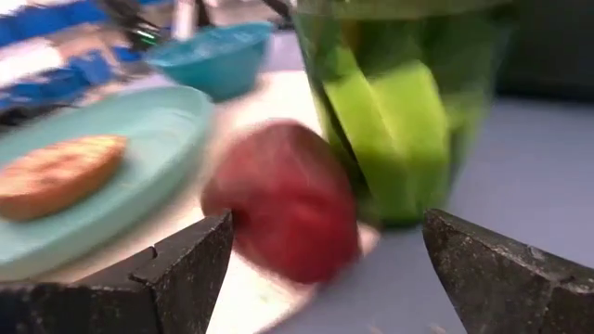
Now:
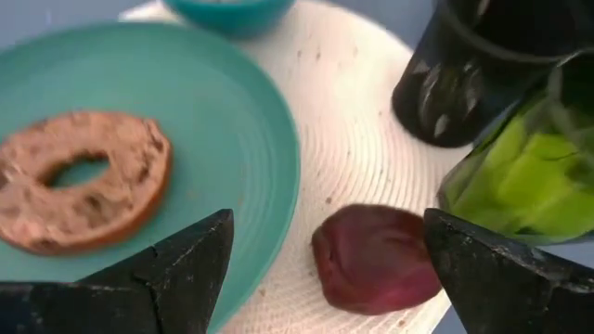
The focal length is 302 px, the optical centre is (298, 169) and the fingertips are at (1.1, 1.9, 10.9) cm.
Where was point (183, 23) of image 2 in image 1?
[175, 85]
